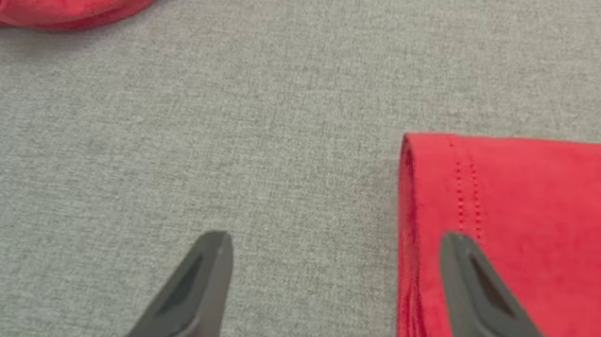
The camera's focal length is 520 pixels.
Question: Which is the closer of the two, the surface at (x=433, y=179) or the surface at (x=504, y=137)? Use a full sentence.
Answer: Depth-wise, of the surface at (x=433, y=179) and the surface at (x=504, y=137), the nearer is the surface at (x=433, y=179).

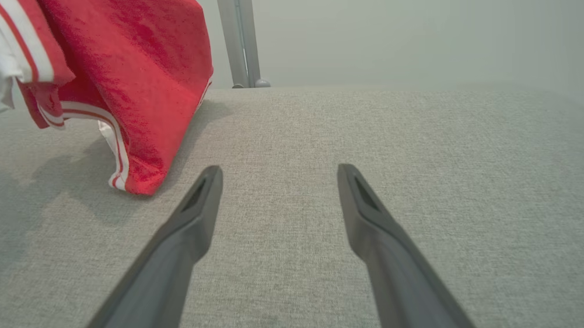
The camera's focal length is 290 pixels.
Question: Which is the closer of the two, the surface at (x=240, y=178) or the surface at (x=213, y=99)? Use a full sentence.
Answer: Depth-wise, of the surface at (x=240, y=178) and the surface at (x=213, y=99), the nearer is the surface at (x=240, y=178).

